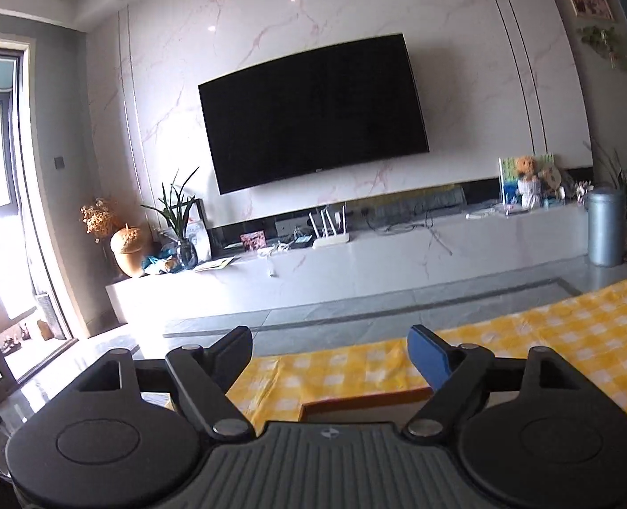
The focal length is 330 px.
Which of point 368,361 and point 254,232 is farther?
point 254,232

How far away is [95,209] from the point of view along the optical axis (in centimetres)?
187.5

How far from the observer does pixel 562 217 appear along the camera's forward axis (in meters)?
1.441

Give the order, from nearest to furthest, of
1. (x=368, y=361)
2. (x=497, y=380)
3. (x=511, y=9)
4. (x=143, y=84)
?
(x=497, y=380) → (x=368, y=361) → (x=511, y=9) → (x=143, y=84)

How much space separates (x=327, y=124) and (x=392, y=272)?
849 mm

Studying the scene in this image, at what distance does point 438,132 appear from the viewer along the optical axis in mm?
1669

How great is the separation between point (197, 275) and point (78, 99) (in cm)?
179.4

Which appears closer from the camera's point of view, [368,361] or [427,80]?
[368,361]

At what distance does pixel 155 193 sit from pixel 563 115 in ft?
8.861

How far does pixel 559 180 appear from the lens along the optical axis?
1.519 metres

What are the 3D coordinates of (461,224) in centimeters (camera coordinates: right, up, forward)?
(74.5, 15.1, 155.6)

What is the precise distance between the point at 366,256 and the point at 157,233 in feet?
4.670

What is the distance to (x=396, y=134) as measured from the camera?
1.616 m

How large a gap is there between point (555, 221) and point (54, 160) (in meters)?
3.261

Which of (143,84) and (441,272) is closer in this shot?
(441,272)

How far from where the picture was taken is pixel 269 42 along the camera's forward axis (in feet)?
5.443

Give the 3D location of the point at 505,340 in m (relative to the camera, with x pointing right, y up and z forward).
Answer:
(0.304, -0.139, 0.452)

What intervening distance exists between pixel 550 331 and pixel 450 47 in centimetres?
173.6

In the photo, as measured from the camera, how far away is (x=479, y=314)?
1280mm

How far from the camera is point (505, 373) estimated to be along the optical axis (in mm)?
84

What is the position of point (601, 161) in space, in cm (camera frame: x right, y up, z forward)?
(187.0, 61.0, 148.9)

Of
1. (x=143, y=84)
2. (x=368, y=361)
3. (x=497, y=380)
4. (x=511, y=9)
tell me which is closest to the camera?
(x=497, y=380)

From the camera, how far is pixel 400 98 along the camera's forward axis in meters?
1.550
